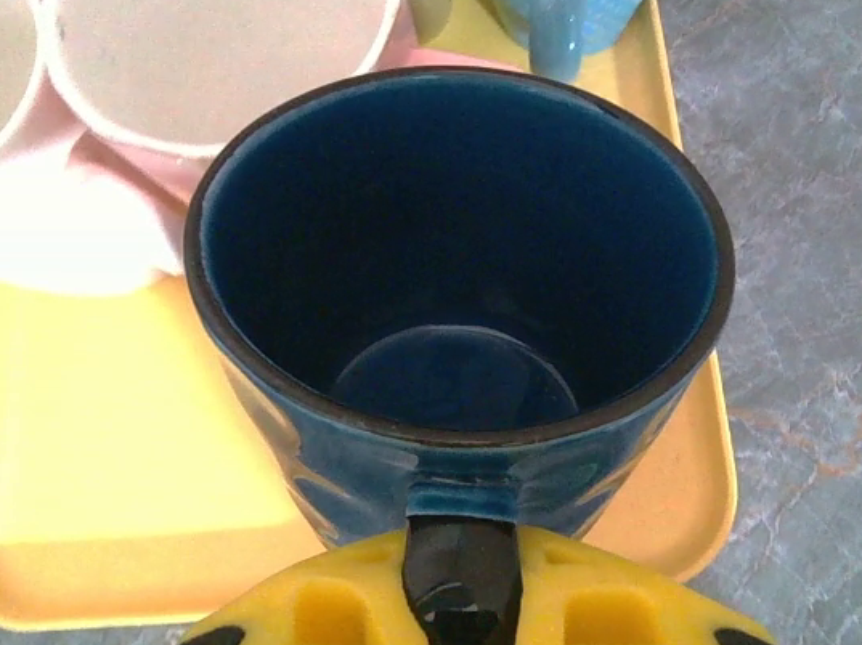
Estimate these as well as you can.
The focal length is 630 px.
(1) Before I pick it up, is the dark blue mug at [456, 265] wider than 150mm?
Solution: No
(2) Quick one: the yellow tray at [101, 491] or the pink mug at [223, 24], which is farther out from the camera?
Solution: Probably the yellow tray.
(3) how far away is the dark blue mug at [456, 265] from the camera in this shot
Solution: Around 15.9cm.
